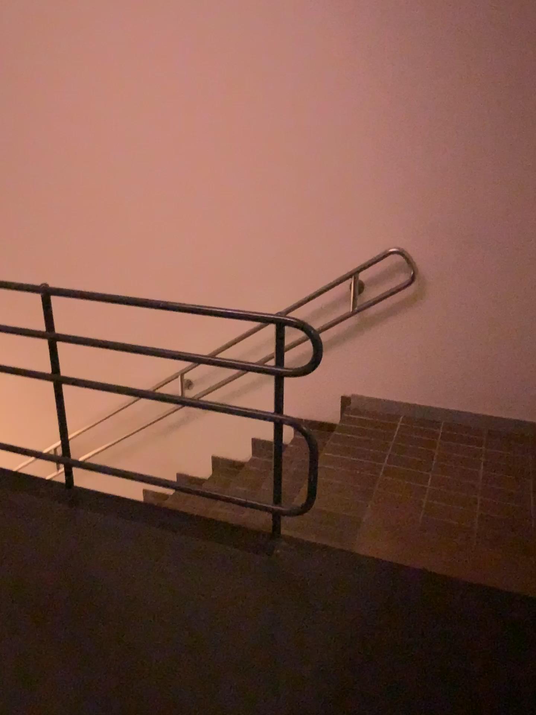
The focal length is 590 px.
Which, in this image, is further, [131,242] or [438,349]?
[131,242]

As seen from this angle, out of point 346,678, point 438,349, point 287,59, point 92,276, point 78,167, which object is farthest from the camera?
point 92,276

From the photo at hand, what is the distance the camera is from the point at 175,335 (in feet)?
11.7

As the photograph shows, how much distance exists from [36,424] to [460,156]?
10.4 ft

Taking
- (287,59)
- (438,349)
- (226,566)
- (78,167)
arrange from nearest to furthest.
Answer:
(226,566) < (287,59) < (438,349) < (78,167)

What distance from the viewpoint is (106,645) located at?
1790mm

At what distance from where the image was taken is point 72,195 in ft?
11.3

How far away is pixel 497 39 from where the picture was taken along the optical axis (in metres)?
2.44

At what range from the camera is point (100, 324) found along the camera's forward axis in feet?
11.7

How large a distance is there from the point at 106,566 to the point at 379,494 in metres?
1.14

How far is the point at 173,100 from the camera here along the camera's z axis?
3.03 m

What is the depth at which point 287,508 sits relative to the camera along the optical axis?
2148mm

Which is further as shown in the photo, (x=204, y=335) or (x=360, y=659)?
(x=204, y=335)

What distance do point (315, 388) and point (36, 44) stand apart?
240 cm

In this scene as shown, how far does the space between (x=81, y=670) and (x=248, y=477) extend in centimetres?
165

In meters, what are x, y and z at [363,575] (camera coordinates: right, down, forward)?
(0.34, 0.79, 2.07)

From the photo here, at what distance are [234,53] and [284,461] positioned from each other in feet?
6.44

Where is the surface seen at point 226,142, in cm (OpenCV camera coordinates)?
(-21, -105, 301)

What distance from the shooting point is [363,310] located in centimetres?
307

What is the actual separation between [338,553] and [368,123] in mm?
1879

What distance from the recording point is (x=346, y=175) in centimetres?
285

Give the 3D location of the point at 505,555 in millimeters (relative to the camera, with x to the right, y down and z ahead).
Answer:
(865, 748, 2158)

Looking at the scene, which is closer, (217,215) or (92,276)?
(217,215)
